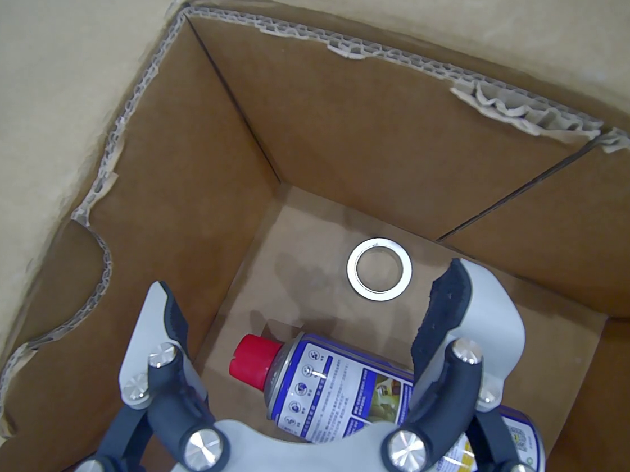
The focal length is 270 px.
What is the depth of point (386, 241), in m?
0.218
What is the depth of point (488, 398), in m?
0.075
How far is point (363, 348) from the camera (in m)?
0.216
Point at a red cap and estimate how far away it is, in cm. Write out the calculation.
Pixel: (254, 353)
Endpoints: (244, 382), (263, 337)
Size in the image = sqrt((263 - 244)^2 + (382 - 337)^2) = 49 px
Actual size: about 3.1 cm
Distance = focal length * actual size / size in the image = 270 * 3.1 / 49 = 17.1 cm
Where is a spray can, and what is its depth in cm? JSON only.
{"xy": [322, 388], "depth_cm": 15.5}
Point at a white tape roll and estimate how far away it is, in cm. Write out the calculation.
Pixel: (377, 242)
Endpoints: (347, 269), (412, 269)
Size in the image = 412 - 347 = 65 px
Actual size: about 5.2 cm
Distance = focal length * actual size / size in the image = 270 * 5.2 / 65 = 21.6 cm
